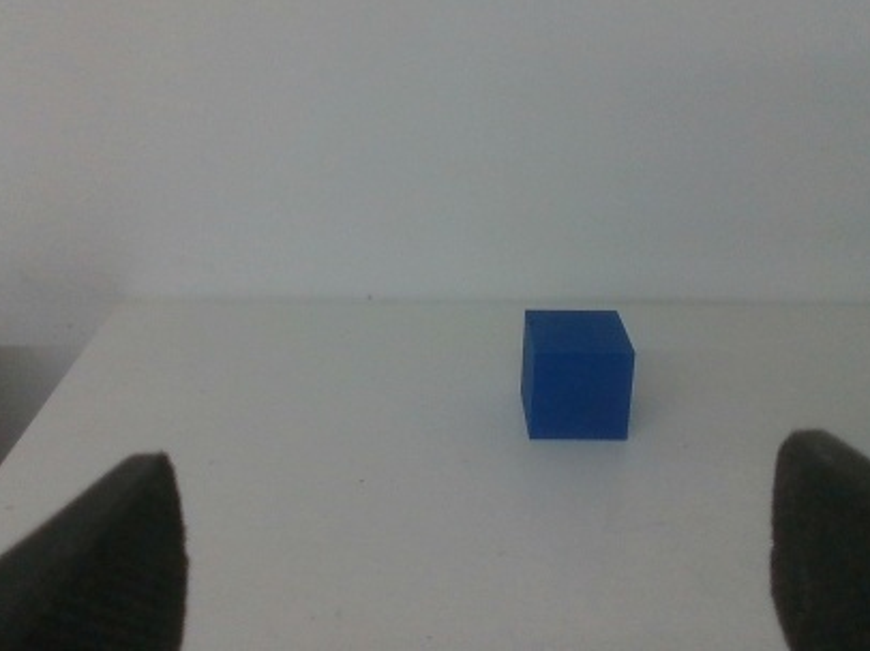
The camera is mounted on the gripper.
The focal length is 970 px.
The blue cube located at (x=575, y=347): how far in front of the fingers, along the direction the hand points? 336 millimeters
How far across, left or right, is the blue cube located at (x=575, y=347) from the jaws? 57 millimeters right
